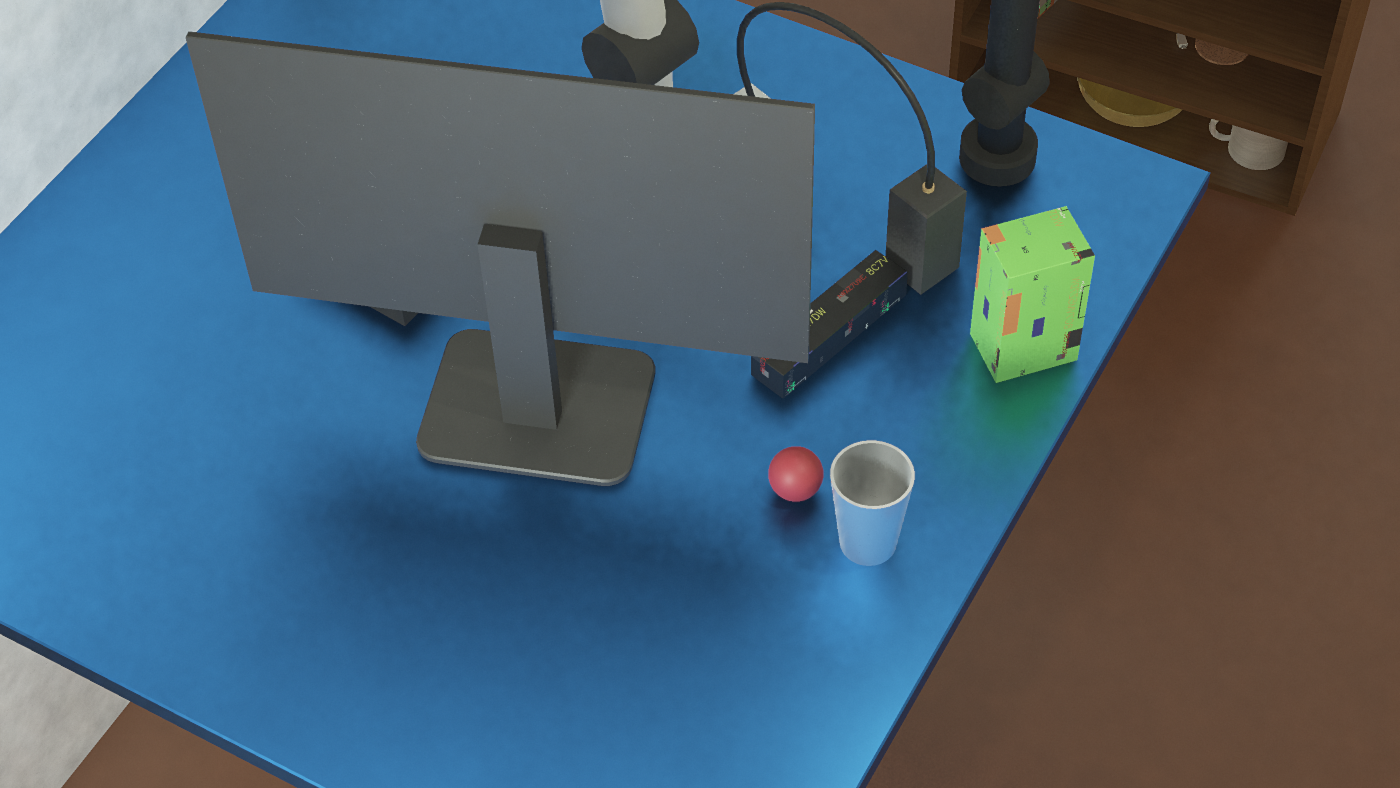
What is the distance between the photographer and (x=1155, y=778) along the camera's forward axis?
3088mm

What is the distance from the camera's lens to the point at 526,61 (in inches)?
105.70

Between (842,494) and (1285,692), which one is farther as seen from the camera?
(1285,692)

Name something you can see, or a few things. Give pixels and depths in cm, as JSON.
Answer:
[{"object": "monitor", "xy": [519, 229], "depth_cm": 215.1}, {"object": "ball", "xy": [795, 473], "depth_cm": 225.9}]

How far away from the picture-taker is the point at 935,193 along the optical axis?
238.0cm

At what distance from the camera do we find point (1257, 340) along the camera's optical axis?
3537 mm

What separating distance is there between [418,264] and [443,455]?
0.214 metres

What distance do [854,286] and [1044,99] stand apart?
1526 millimetres

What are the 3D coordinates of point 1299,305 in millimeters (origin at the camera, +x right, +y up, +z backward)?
(916, 135, -3577)

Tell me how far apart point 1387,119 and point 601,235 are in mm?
2087

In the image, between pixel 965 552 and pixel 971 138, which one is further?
pixel 971 138

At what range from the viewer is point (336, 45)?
270.8cm

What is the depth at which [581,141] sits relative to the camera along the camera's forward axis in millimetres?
2046

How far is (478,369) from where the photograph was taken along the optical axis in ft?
7.862

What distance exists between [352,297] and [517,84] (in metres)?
0.373

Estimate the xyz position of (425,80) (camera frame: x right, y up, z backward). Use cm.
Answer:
(-23.7, 27.1, -202.1)

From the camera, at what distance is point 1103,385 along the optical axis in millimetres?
3491
